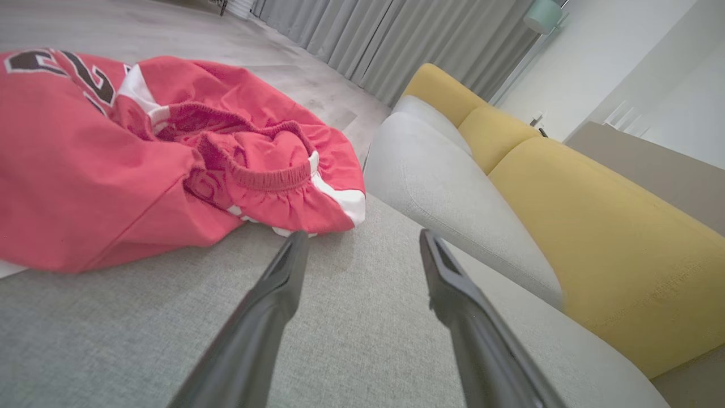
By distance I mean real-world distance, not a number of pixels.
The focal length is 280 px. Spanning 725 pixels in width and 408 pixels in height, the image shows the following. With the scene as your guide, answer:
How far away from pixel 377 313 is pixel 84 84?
0.301 metres

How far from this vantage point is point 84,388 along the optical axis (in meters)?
0.118

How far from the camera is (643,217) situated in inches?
28.52

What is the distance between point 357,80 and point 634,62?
263.6cm

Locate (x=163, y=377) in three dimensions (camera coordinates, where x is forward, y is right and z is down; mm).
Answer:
(137, -102, 82)

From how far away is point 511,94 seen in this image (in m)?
2.813

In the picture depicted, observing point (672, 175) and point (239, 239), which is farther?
point (672, 175)

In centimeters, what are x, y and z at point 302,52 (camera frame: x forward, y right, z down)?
(302.8, -66.5, -181.1)

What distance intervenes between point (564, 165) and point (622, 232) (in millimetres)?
467

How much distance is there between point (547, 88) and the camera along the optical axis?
7.241ft

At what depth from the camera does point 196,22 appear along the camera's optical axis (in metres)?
1.826

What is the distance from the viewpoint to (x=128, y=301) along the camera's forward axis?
15.1 centimetres

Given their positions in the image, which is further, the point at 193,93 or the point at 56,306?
the point at 193,93

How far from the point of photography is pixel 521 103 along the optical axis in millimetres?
2496

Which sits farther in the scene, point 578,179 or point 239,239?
point 578,179

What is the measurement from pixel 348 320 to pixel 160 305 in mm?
126

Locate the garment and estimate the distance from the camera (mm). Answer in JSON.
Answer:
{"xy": [141, 152], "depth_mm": 163}

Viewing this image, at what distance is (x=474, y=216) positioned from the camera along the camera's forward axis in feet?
2.306
